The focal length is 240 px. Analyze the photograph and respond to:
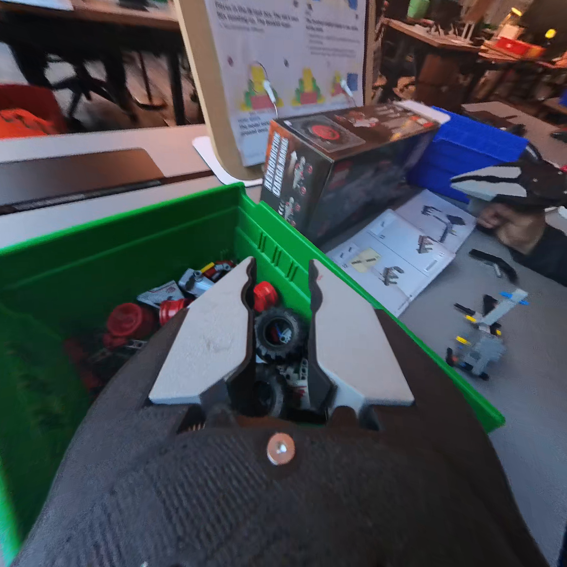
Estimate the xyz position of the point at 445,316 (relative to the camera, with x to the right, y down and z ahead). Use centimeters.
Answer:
(22.3, 4.5, 32.7)

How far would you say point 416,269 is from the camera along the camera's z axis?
13.88 inches

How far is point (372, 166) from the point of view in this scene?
0.286m

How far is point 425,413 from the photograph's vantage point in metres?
0.060

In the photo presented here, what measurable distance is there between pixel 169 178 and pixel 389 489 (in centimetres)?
44.4

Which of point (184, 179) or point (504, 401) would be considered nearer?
point (504, 401)

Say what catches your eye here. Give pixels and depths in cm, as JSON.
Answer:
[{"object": "poster board", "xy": [276, 61], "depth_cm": 29.3}, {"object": "black set box", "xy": [337, 162], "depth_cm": 22.8}, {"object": "black tyre", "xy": [277, 332], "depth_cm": 25.4}, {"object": "red wheel hub", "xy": [264, 295], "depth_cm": 24.7}, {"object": "open instruction booklet", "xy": [399, 245], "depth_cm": 37.1}, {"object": "partly built grey model", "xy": [478, 340], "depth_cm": 26.0}]

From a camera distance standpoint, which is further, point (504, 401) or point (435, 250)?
point (435, 250)

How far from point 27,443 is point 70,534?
118 millimetres

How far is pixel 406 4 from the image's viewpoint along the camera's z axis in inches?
108.09

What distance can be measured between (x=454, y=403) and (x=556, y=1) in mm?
7804

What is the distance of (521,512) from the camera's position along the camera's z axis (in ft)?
0.693

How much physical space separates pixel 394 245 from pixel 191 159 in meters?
0.376

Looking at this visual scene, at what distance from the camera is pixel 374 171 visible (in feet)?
0.986

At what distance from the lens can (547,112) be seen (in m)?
2.062

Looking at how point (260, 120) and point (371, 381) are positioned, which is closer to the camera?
point (371, 381)

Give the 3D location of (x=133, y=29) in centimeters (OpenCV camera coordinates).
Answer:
(-69.9, -117.8, 110.5)

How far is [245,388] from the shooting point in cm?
7.4
